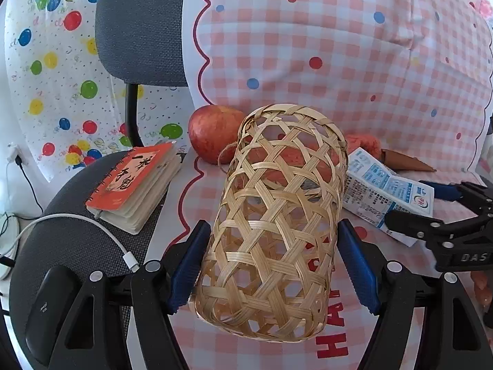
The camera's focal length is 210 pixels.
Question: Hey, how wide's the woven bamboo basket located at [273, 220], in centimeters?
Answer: 6.1 centimeters

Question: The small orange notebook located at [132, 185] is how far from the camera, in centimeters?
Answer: 16.9 centimeters

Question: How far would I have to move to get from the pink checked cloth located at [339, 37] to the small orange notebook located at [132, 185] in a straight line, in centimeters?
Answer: 26.4 centimeters

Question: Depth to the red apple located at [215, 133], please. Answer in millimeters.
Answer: 224 millimeters

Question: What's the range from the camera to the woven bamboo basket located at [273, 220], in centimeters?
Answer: 8.6 centimeters

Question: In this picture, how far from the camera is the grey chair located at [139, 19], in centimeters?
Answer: 17.4 centimeters

